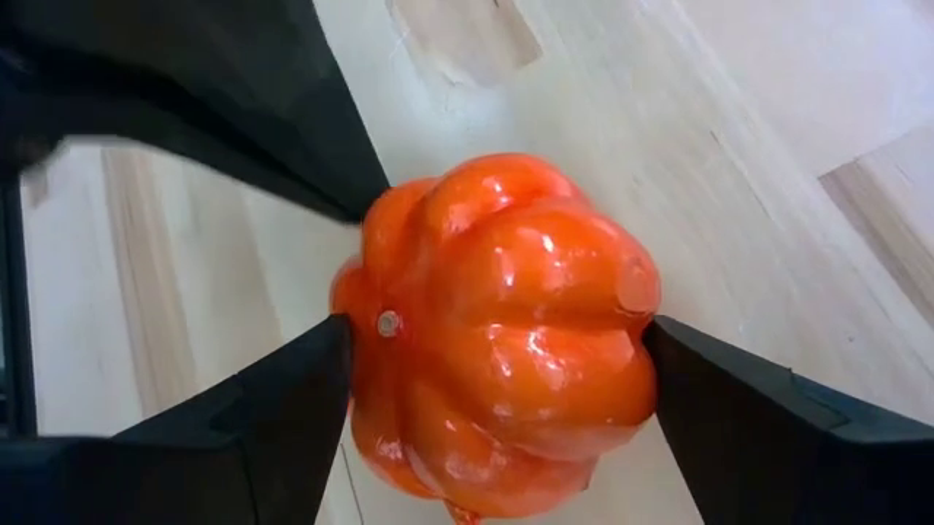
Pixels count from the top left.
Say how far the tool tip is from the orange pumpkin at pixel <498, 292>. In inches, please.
1.3
